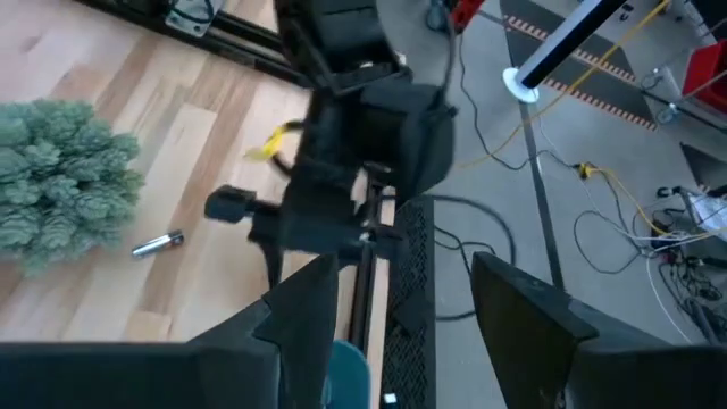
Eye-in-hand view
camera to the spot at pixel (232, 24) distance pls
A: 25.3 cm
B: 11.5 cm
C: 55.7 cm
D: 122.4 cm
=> C
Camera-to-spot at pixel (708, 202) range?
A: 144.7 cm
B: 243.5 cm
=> B
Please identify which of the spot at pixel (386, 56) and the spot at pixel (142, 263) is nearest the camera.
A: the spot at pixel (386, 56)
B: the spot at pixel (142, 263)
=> A
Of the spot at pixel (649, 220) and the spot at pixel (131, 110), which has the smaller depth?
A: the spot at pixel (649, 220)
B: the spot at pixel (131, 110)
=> B
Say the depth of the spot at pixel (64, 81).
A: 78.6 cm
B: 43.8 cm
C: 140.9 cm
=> B
